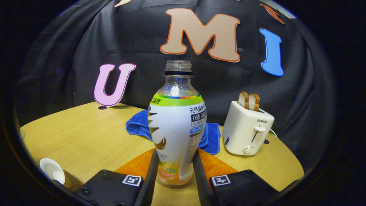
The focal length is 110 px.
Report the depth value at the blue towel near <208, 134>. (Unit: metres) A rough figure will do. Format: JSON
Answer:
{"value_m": 0.39}
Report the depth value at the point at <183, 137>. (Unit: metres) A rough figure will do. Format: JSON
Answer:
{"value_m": 0.08}
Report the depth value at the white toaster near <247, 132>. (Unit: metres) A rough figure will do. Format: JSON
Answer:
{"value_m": 0.25}
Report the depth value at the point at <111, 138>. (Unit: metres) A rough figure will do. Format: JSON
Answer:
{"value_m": 0.28}
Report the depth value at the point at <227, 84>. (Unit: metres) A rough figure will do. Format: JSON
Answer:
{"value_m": 0.46}
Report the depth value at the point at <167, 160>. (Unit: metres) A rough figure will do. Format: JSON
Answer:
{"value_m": 0.10}
